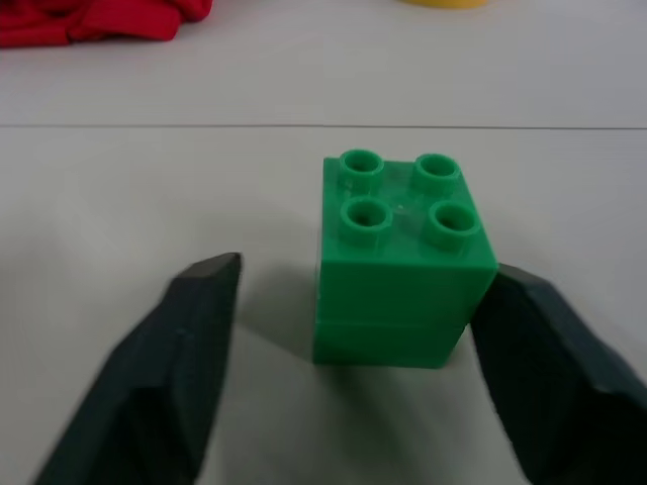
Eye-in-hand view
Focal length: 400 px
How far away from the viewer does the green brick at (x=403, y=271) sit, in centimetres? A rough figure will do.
8

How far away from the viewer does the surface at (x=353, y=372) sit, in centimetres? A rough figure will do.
10

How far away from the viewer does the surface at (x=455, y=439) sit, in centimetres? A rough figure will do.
8

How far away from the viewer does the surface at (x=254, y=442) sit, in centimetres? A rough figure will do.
8

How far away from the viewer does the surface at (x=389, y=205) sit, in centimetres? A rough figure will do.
9

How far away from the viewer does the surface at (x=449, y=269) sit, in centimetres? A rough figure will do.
7

